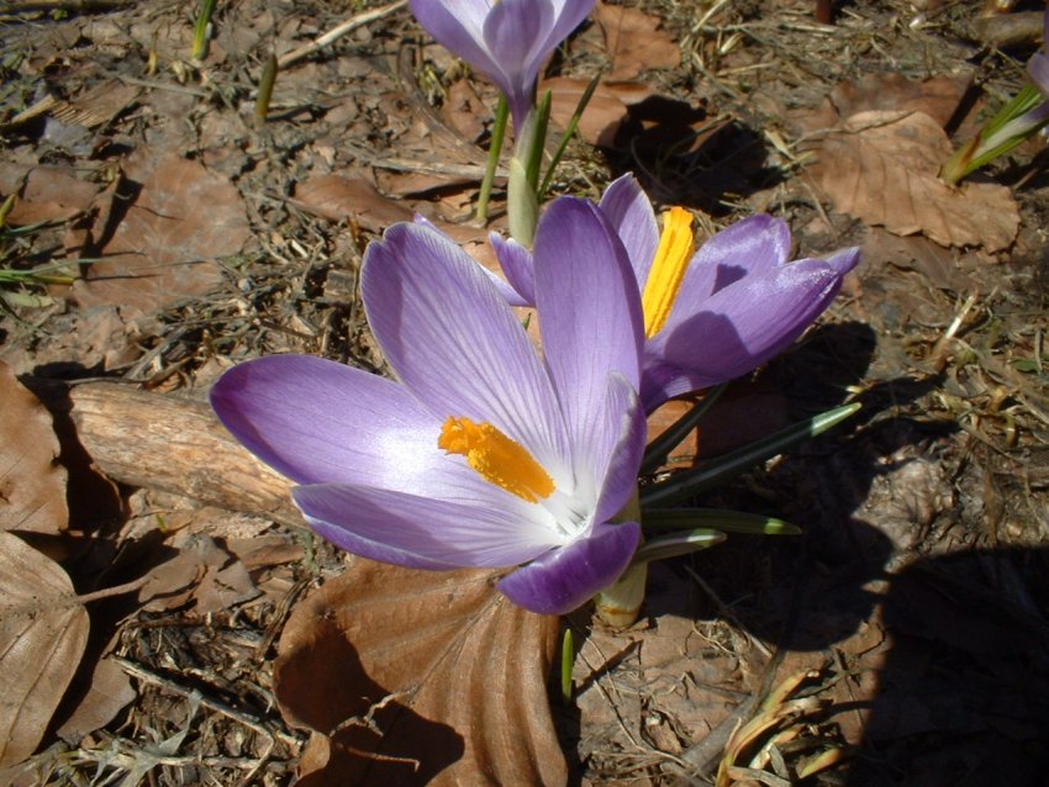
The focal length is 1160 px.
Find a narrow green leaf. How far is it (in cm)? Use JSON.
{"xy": [739, 459], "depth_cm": 20.2}
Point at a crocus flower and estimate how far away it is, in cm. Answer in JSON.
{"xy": [470, 416], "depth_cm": 18.6}
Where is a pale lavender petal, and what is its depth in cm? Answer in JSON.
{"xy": [427, 526], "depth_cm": 16.8}
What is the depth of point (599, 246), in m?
0.164
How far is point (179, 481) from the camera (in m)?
0.232
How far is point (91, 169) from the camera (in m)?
0.299
